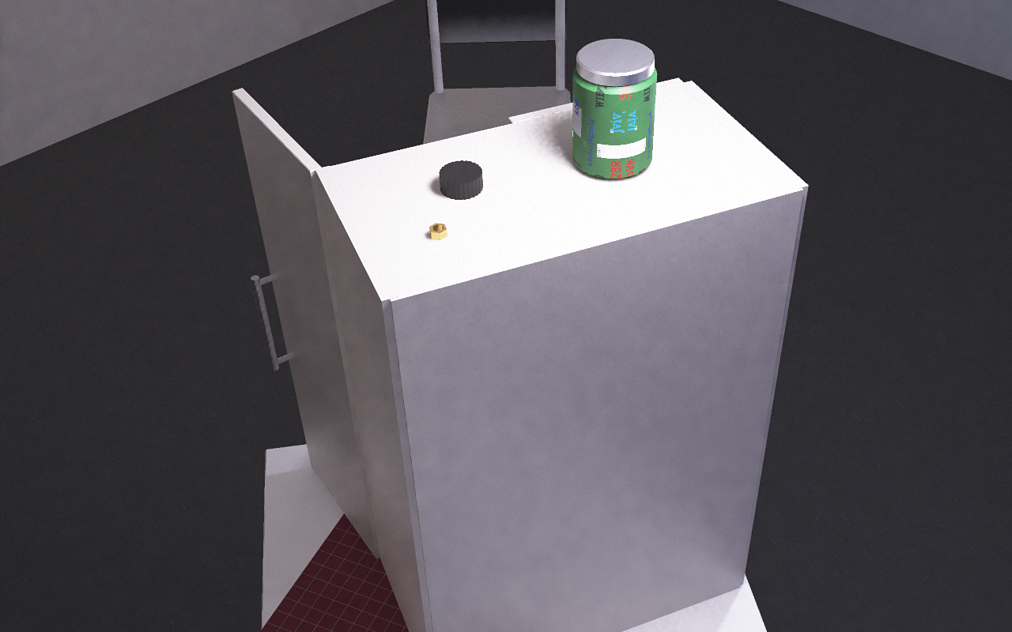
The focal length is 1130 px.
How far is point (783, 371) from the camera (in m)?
3.195
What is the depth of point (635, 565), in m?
1.443
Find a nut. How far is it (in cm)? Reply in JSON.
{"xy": [438, 231], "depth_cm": 110.0}
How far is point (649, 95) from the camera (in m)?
1.122
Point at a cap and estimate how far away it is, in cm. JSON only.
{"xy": [461, 180], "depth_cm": 114.8}
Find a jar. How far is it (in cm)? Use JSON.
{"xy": [613, 108], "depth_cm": 111.4}
